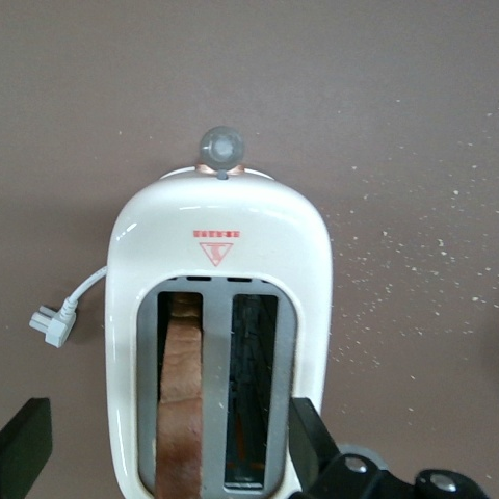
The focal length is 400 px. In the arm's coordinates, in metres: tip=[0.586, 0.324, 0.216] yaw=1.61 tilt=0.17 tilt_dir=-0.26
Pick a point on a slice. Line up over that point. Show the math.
Slice: at (182, 416)
Spot straight below the gripper: (176, 381)
Offset right in the image ≈ 0.004 m
Offset up in the image ≈ -0.007 m
Image right, in the arm's axes = (cos(yaw), sin(yaw)) = (cos(1.61), sin(1.61)) = (-0.039, 0.999)
Image up, in the arm's axes = (-sin(yaw), cos(yaw)) = (-0.999, -0.039)
Move = offset right · image right + offset up · image up = 0.004 · (-0.039, 0.999) + (-0.007) · (-0.999, -0.039) = (0.007, 0.004) m
Target = tip + move = (0.586, 0.324) + (0.007, 0.004) = (0.593, 0.328) m
Distance to move = √(0.007² + 0.004²) = 0.008 m
Already lined up (within 0.02 m)? 0.008 < 0.02, so yes
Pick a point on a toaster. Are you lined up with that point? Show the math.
Toaster: at (214, 260)
Spot straight below the gripper: (176, 381)
Offset right in the image ≈ 0.018 m
Offset up in the image ≈ 0.045 m
Image right, in the arm's axes = (cos(yaw), sin(yaw)) = (cos(1.61), sin(1.61)) = (-0.039, 0.999)
Image up, in the arm's axes = (-sin(yaw), cos(yaw)) = (-0.999, -0.039)
Move = offset right · image right + offset up · image up = 0.018 · (-0.039, 0.999) + 0.045 · (-0.999, -0.039) = (-0.046, 0.016) m
Target = tip + move = (0.586, 0.324) + (-0.046, 0.016) = (0.540, 0.340) m
Distance to move = √((-0.046)² + 0.016²) = 0.049 m
Lined up (within 0.02 m)? 0.049 ≥ 0.02, so no
